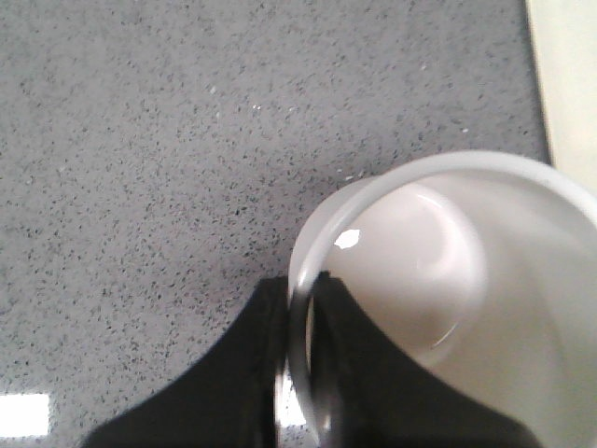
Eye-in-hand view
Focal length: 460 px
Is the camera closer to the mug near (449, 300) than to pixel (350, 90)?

yes

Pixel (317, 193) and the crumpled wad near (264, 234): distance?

This image doesn't seem to have a crumpled wad in it.

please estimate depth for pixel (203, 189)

31.0 cm

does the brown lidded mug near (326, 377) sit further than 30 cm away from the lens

I can't tell, because I don't see any brown lidded mug.

